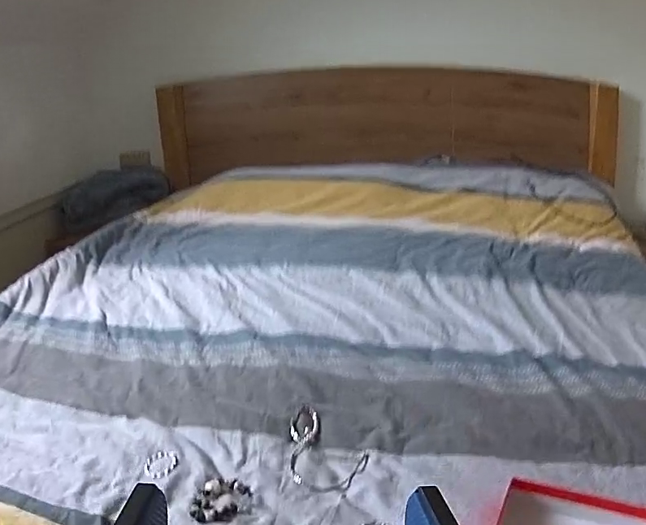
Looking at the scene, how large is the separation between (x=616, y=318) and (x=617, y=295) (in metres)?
0.135

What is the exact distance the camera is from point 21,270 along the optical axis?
180.2cm

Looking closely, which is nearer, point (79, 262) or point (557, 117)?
point (79, 262)

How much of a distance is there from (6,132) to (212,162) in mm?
881

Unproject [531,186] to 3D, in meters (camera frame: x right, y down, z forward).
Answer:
(0.687, -0.276, 1.562)

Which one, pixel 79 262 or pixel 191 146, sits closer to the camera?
pixel 79 262

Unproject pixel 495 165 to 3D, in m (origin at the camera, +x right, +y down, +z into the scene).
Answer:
(0.618, -0.369, 1.723)

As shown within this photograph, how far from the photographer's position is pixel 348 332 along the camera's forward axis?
0.828 metres

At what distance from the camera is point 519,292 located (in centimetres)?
98.9

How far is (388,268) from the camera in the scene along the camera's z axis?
111.1 centimetres

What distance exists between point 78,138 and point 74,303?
57.27 inches

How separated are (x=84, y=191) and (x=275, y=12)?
43.30 inches

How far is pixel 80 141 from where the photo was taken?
2165 millimetres

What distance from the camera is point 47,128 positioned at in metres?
1.926

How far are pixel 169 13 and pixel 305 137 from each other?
84.2 cm

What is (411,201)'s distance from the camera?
1.546m

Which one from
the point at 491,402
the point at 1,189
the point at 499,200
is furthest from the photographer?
the point at 1,189

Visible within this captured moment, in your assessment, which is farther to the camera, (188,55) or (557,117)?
(188,55)

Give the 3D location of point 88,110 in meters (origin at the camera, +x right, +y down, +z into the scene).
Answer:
(-1.083, -0.777, 2.144)

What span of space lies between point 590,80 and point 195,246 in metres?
1.587

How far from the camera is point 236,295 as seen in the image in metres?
1.004

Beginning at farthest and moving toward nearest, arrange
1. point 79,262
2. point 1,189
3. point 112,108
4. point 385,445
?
point 112,108 → point 1,189 → point 79,262 → point 385,445

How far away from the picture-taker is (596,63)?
1659 millimetres
